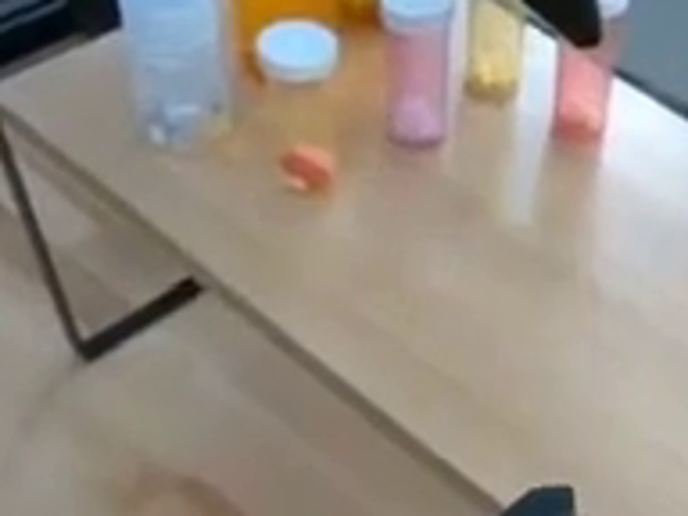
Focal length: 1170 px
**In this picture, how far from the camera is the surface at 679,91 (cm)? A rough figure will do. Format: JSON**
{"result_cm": 209}

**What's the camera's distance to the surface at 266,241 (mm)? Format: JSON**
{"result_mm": 434}

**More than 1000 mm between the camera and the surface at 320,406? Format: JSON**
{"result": false}

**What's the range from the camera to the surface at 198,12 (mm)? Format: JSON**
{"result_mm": 438}

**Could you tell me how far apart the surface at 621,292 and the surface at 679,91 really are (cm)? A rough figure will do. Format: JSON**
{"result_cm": 178}

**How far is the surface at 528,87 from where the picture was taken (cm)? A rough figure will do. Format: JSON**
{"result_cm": 49}

